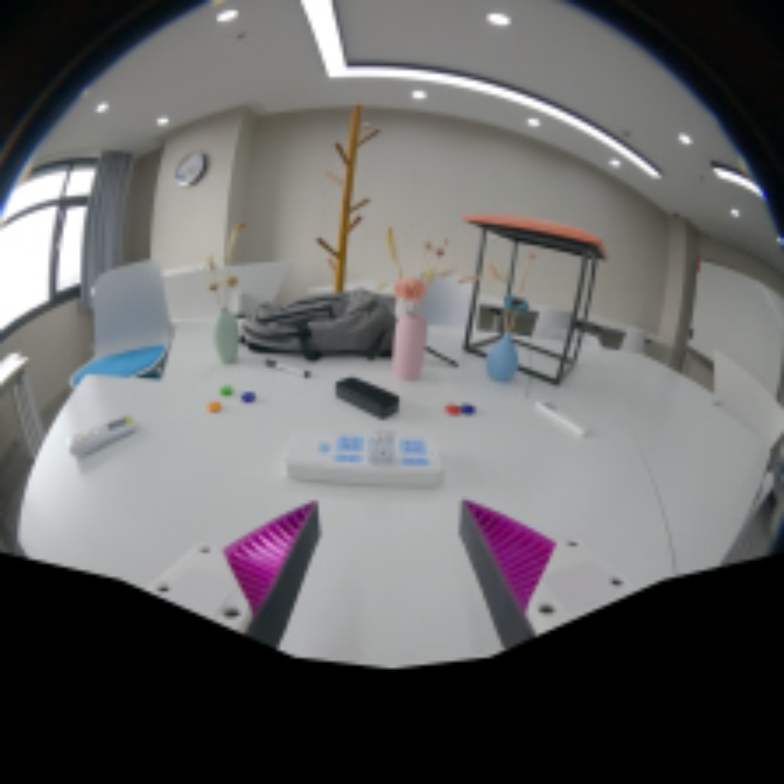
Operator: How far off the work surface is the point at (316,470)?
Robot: 2.0 cm
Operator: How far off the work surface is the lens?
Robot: 28.6 cm
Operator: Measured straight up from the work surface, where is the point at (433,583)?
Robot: 0.0 cm
